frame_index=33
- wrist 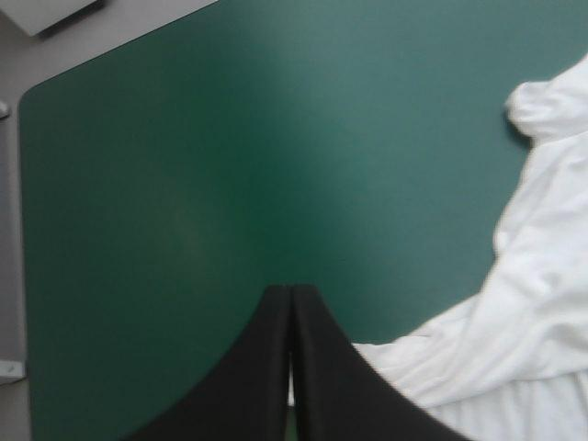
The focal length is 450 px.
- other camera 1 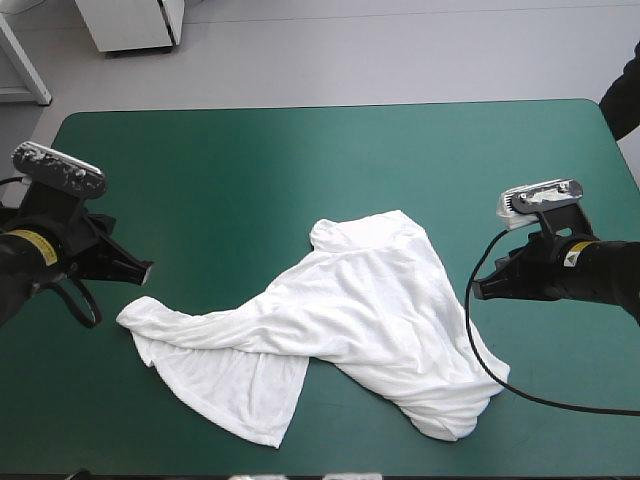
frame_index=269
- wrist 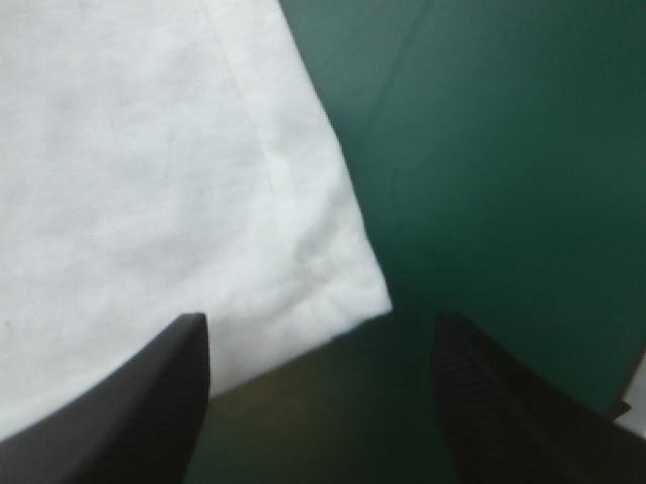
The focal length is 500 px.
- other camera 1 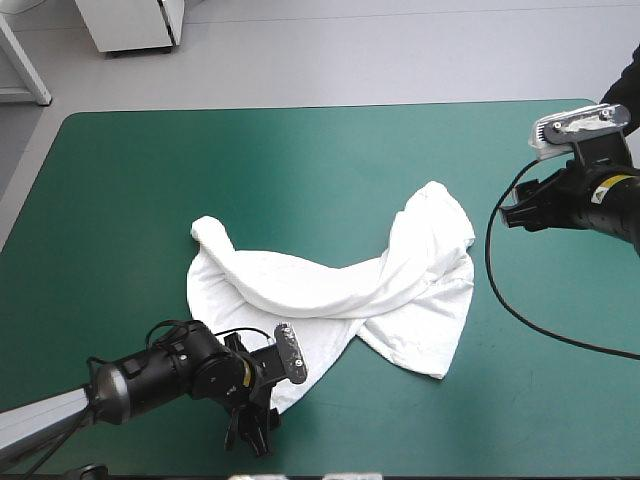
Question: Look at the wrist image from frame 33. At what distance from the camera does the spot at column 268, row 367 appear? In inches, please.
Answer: It's 3.1 inches away.

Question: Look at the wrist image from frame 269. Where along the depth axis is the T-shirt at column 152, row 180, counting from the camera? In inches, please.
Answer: About 5.2 inches from the camera.

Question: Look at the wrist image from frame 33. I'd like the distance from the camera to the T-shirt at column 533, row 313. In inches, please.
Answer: The T-shirt at column 533, row 313 sits about 14.3 inches away.

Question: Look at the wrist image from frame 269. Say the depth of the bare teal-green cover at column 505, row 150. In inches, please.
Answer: Somewhere near 5.2 inches.

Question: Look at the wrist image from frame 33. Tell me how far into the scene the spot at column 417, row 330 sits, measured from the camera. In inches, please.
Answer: It's roughly 15.5 inches from the lens.

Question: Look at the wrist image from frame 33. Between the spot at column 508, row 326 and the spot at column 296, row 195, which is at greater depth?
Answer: The spot at column 296, row 195, by depth.

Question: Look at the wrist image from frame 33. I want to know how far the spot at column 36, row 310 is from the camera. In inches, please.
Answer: Looks like 20.4 inches.

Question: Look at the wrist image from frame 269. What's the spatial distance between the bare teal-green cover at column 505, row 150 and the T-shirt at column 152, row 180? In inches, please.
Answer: About 3.6 inches, straight-line.

